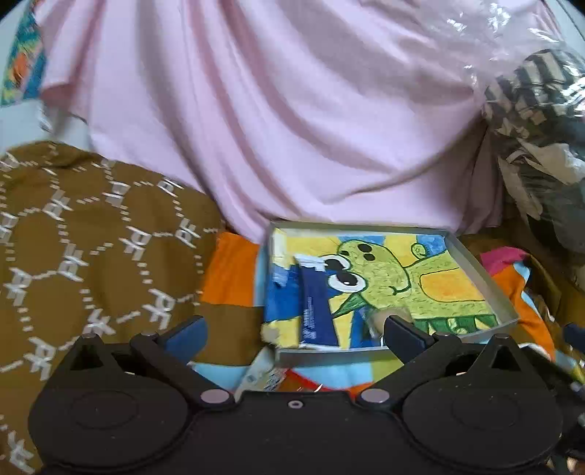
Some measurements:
i need the depth for point column 238, row 386
A: 26 cm B: 46 cm C: 149 cm D: 83 cm
=> A: 26 cm
Looking at this photo, what's the depth of the shallow grey tray at column 486, row 285?
A: 37 cm B: 6 cm C: 20 cm D: 11 cm
=> A: 37 cm
What's the distance from my viewpoint to point column 259, row 159?
A: 8 cm B: 13 cm C: 23 cm D: 39 cm
=> D: 39 cm
From where this photo was taken, how far away is point column 331, row 88?
A: 26 cm B: 82 cm C: 38 cm D: 56 cm
=> C: 38 cm
Is point column 385, row 88 farther from the camera than point column 486, row 215?
A: No B: Yes
=> A: No
Compute the depth of point column 107, row 255 in camera coordinates.
A: 15 cm B: 22 cm
=> B: 22 cm
